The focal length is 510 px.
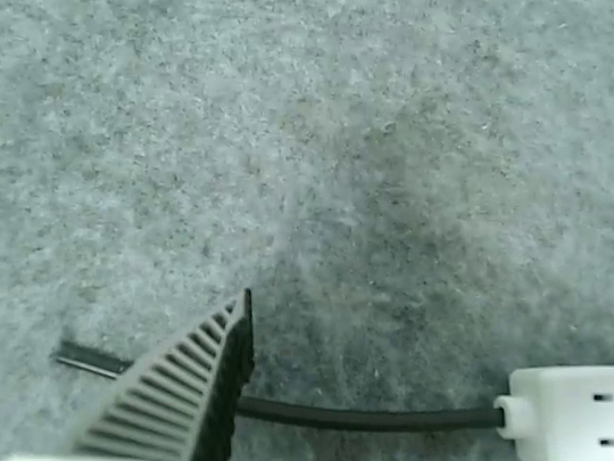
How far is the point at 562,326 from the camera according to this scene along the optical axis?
175mm

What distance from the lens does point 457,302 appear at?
0.556 ft

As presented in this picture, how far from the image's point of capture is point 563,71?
20.8cm

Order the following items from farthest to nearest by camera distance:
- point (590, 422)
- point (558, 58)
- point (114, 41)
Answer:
1. point (558, 58)
2. point (114, 41)
3. point (590, 422)

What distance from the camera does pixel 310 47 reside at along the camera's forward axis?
0.607 feet

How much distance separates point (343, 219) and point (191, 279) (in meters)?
0.05

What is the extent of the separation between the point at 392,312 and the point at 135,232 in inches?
3.28

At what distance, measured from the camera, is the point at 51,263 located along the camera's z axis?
0.484 ft

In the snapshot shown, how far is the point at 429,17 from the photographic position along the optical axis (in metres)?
0.20

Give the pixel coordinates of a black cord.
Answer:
(363, 417)

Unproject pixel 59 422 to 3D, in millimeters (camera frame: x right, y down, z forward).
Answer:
(-65, 51, 137)

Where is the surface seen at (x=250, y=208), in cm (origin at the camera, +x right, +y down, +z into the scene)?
(-1.8, -0.7, 16.4)

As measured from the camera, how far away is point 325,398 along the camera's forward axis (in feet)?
0.50

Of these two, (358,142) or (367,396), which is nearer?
(367,396)

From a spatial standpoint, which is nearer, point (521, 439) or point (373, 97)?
point (521, 439)

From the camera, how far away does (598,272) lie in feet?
0.60

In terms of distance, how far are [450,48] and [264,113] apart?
0.265 ft

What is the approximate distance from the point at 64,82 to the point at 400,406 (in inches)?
5.73
